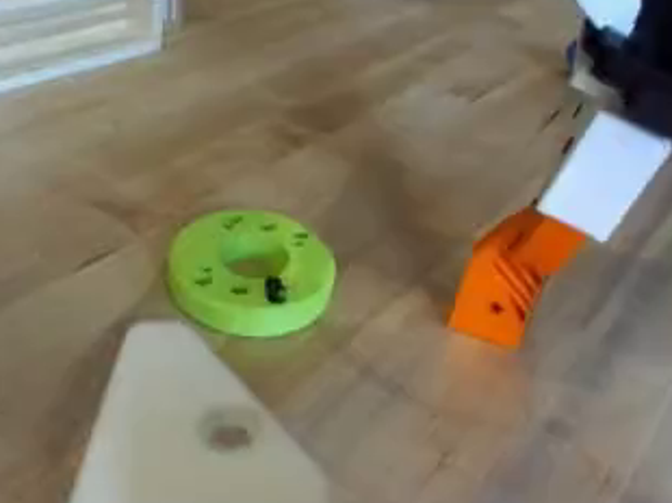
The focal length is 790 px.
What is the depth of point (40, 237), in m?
0.435
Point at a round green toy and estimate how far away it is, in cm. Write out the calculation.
Location: (254, 267)
Edge pixels: (170, 266), (334, 281)
Size in the image = √((334 − 170)² + (281 − 266)²) = 165 px
Physical size ≈ 8.5 cm
Distance = focal length × physical size / size in the image = 790 × 8.5 / 165 = 40.7 cm
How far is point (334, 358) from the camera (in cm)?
39.5
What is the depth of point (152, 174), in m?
0.500
